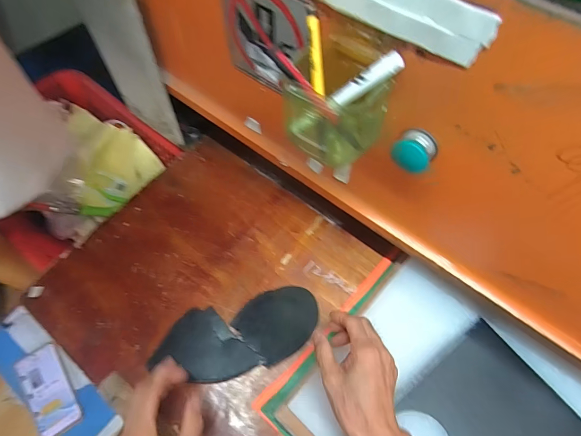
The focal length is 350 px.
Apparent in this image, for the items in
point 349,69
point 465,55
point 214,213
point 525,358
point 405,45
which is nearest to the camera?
point 465,55

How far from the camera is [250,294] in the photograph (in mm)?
557

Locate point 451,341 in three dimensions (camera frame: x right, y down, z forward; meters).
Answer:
(0.228, 0.174, 0.493)

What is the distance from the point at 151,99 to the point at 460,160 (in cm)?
55.5

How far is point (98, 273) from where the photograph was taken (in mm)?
568

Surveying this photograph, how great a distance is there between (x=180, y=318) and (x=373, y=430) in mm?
321

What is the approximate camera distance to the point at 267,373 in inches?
19.57

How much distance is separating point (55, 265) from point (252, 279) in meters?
0.328

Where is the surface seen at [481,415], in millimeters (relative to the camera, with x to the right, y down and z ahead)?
(248, 256, 453)

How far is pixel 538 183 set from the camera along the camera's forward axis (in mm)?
300

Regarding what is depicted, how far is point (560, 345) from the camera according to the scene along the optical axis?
1.370 feet

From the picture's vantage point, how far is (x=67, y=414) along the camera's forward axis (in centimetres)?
64.7

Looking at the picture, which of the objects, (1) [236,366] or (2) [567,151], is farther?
(1) [236,366]

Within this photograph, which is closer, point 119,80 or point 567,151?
point 567,151

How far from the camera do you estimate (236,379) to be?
19.46 inches

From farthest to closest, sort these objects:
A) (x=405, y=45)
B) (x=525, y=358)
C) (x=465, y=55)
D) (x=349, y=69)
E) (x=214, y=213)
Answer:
(x=214, y=213), (x=525, y=358), (x=349, y=69), (x=405, y=45), (x=465, y=55)

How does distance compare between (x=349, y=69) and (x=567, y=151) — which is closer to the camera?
(x=567, y=151)

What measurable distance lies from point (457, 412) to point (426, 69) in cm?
41.8

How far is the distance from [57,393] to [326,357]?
1.856ft

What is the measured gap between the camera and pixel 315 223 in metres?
0.623

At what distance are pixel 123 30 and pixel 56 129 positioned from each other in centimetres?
20.7

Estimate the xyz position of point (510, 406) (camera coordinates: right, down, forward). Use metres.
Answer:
(0.292, 0.249, 0.463)

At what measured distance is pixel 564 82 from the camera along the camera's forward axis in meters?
0.237
